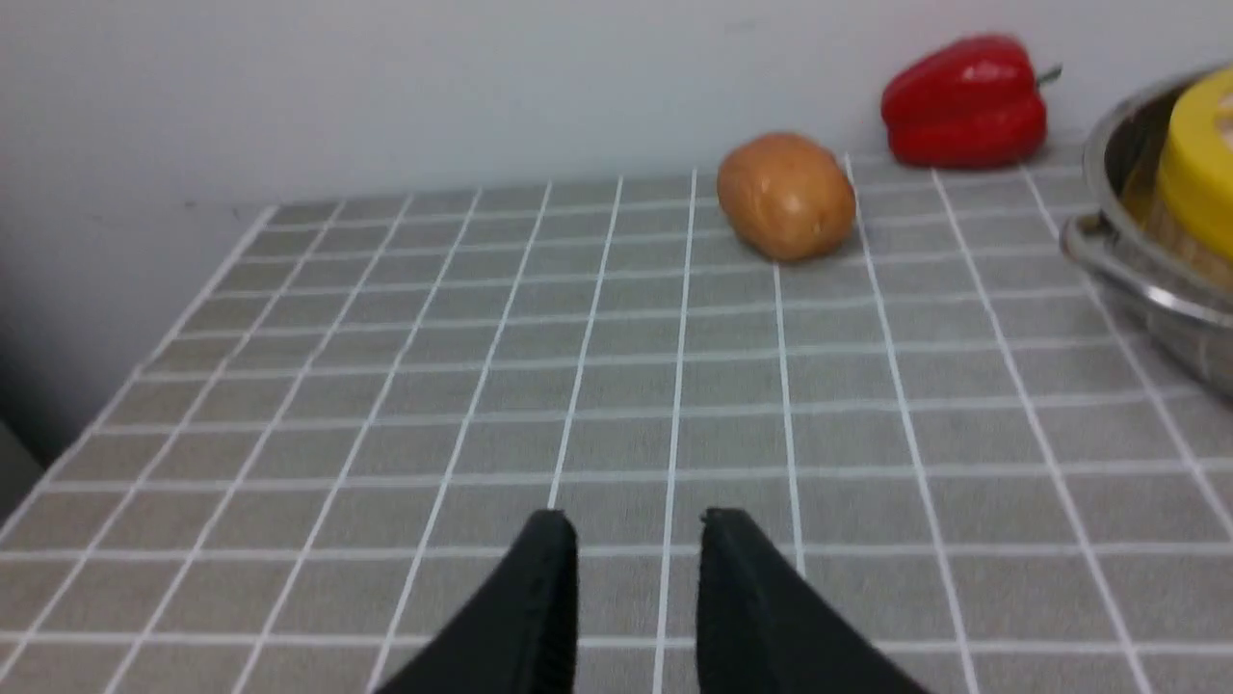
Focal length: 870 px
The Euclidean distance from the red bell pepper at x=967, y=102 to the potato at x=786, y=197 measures 13.5 cm.
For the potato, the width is 6.2 cm.
